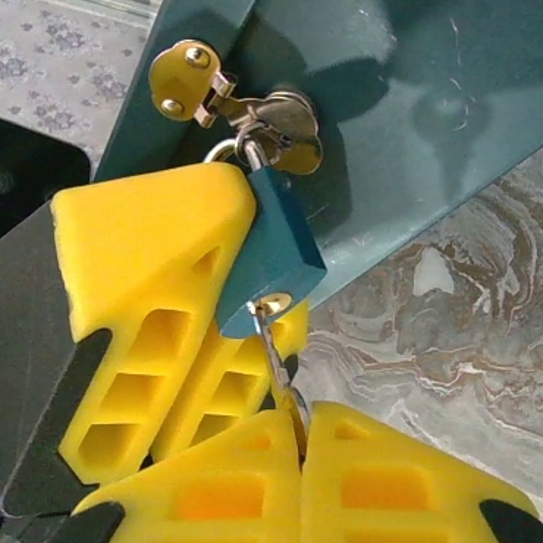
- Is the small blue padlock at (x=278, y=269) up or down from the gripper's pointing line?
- up
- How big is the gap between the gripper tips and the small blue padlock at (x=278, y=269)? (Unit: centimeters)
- 2.8 centimeters
